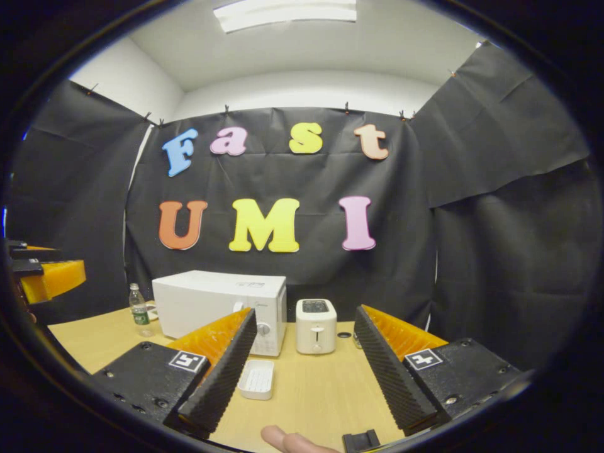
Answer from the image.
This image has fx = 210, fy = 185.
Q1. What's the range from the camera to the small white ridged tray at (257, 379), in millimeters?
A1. 344 millimeters

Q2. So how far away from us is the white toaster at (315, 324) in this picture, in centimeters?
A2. 53 centimeters

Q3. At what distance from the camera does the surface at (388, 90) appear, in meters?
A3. 1.23 meters

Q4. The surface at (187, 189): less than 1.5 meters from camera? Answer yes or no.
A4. yes

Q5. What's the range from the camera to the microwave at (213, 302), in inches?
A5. 20 inches

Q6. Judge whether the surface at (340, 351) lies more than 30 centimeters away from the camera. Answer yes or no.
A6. yes

